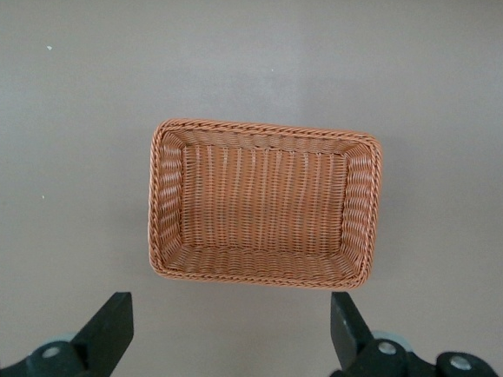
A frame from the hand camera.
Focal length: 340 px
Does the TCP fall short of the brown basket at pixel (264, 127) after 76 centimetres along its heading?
no
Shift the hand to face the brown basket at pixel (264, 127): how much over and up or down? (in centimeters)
right 2.6 centimetres, then up 9.9 centimetres
